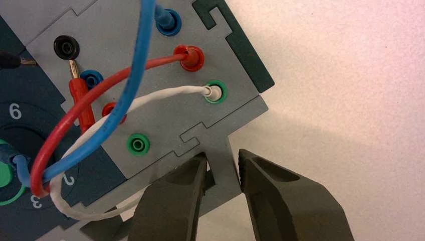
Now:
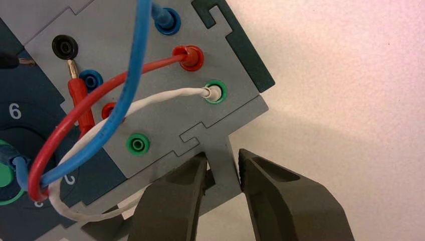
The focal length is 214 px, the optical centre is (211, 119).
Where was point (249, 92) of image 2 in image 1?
[249, 92]
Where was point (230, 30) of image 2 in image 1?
[230, 31]
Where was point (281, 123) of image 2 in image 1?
[280, 125]
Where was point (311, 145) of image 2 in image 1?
[311, 147]
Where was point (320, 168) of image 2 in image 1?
[320, 170]
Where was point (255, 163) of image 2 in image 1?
on the gripper
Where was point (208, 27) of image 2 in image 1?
[208, 28]
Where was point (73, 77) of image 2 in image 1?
[75, 77]
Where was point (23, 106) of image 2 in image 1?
[24, 106]
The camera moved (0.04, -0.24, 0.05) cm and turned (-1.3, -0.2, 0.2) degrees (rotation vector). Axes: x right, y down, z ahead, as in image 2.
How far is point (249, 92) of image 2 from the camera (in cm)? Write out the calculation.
Same point in image 1: (249, 92)
Lens distortion: small
Corrected for the turn = (249, 92) rotated by (1.3, 0.2, -0.2) degrees = (250, 87)
Parallax in y = 87 - 92 = -5 px, too small to triangulate
Estimated depth ≈ 12.2 cm
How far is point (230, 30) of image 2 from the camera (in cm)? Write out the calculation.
Same point in image 1: (230, 31)
Lens distortion: small
Corrected for the turn = (230, 31) rotated by (1.3, 0.2, -0.2) degrees = (231, 25)
Parallax in y = 25 - 30 = -5 px, too small to triangulate
Estimated depth ≈ 11.6 cm
